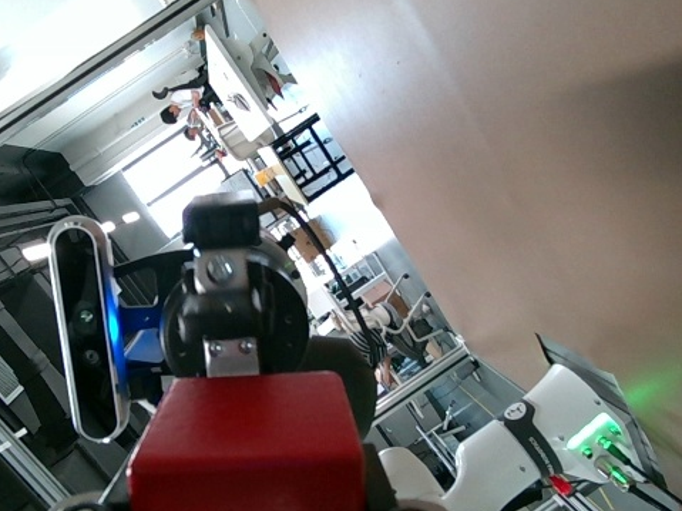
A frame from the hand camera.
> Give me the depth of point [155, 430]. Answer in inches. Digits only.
5.0
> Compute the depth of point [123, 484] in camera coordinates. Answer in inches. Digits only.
4.9
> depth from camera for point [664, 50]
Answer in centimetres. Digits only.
39.0
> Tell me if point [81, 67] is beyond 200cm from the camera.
No
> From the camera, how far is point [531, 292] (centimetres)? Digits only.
86.5
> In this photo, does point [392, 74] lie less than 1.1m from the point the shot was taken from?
Yes
